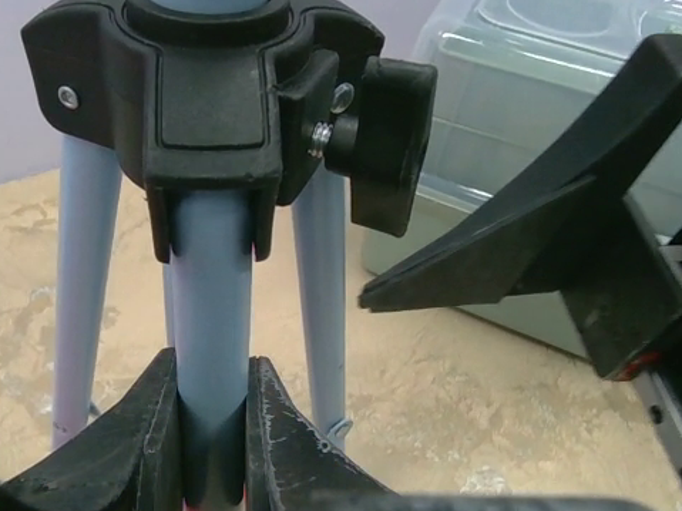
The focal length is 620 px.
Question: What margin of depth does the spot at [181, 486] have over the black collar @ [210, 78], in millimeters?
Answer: 23

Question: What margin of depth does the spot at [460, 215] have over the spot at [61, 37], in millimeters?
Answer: 323

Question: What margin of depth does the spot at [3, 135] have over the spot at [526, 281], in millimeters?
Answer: 264

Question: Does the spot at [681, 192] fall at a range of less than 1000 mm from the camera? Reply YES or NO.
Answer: YES

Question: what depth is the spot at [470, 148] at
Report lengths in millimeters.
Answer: 415

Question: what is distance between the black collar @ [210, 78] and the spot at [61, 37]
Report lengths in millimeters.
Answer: 32

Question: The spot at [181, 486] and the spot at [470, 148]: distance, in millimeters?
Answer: 343

